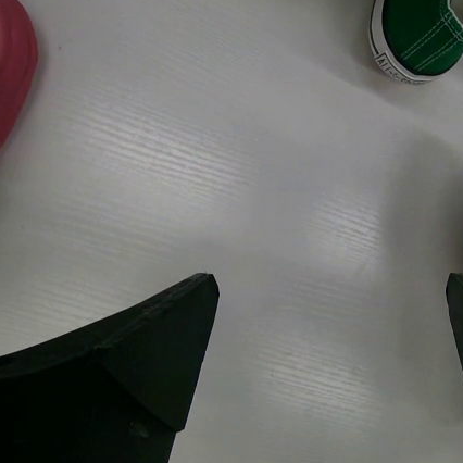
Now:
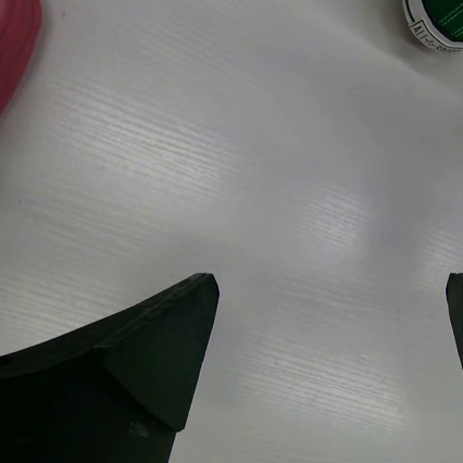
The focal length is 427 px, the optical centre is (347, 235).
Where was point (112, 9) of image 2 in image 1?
[105, 40]
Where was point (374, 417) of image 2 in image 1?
[372, 426]
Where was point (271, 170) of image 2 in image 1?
[263, 188]
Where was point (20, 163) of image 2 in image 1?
[21, 191]
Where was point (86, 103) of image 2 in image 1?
[82, 131]
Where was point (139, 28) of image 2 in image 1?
[131, 57]
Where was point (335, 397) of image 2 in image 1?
[332, 407]
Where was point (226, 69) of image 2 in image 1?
[216, 91]
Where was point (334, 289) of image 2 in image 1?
[328, 302]
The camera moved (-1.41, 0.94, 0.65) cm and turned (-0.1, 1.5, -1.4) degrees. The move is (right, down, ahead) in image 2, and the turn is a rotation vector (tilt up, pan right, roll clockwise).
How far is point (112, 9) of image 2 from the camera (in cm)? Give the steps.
Same point in image 1: (105, 40)
Lens distortion: small
Without the rotation = (105, 40) rotated by (0.1, -1.5, 1.4) degrees = (95, 30)
Parallax in y = 30 - 9 = 21 px
Pixels from centre = 30 - 235 = -205 px
Depth = (focal length * move down - pixels from centre * move ahead) / parallax = (427 * 0.94 - (-205) * 0.65) / 21 = (401.38 - (-133.25)) / 21 = 534.63 / 21 = 25.5 cm
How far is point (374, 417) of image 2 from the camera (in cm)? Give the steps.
Same point in image 1: (372, 426)
Lens distortion: small
Without the rotation = (372, 426) rotated by (0.1, -1.5, 1.4) degrees = (356, 425)
Parallax in x = 356 - 374 = -18 px
Pixels from centre = 356 - 347 = 9 px
Depth = (focal length * move right - pixels from centre * move ahead) / parallax = (427 * (-1.41) - 9 * 0.65) / (-18) = (-602.07 - 5.85) / (-18) = -607.92 / (-18) = 33.8 cm
